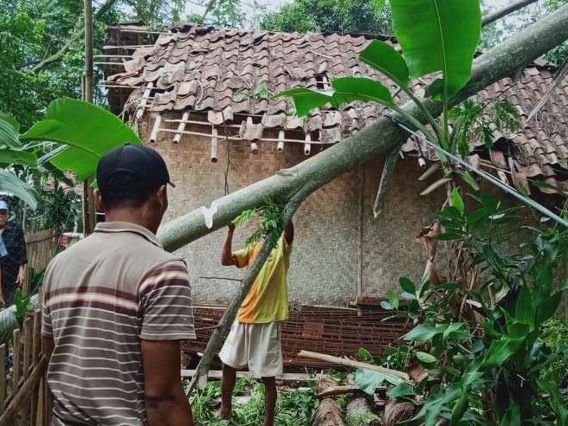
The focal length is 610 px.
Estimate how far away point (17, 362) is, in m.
2.258
